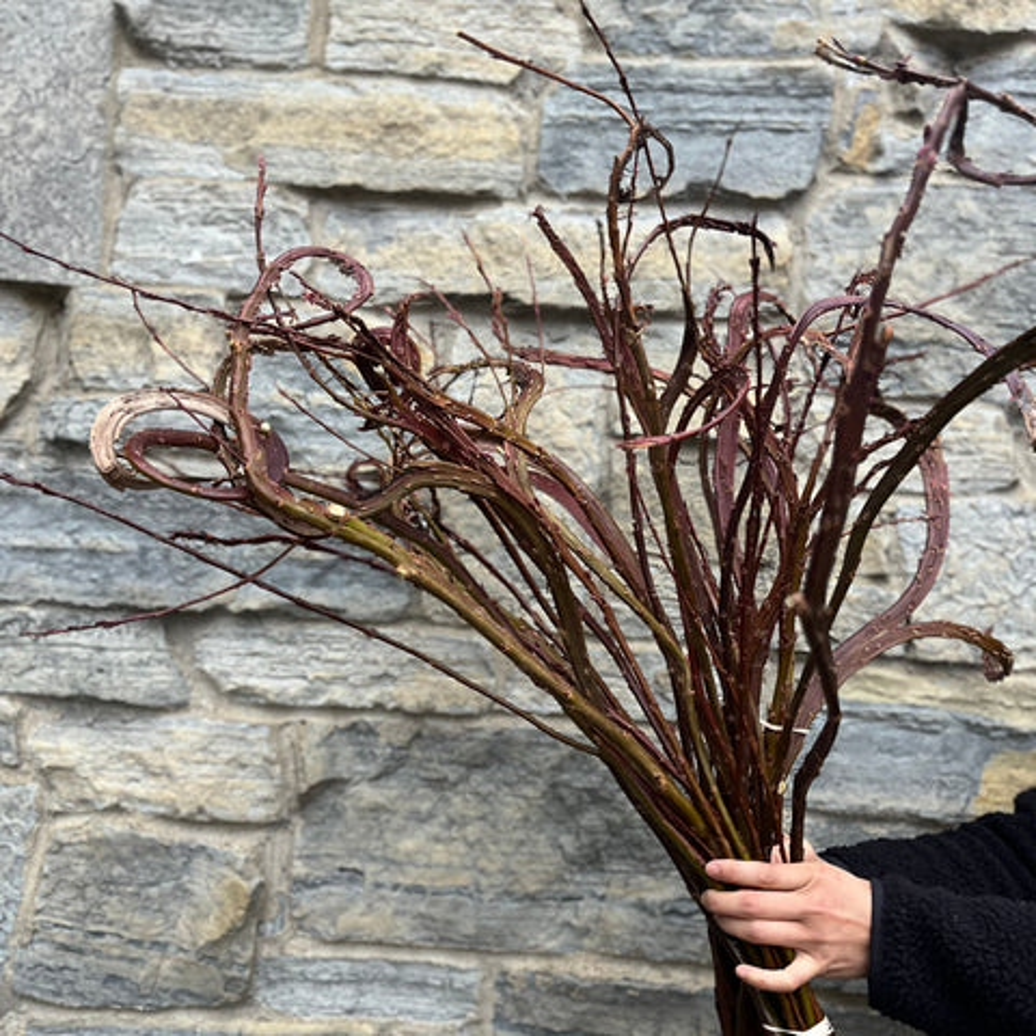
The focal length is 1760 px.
The depth of the gray stone at x=529, y=255 is 5ft.
